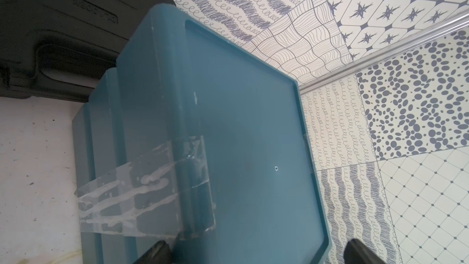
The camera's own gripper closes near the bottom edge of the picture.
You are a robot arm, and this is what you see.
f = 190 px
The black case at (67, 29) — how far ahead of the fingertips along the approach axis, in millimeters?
162
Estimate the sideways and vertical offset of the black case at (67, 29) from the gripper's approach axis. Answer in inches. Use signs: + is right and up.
(-7.9, 4.0)
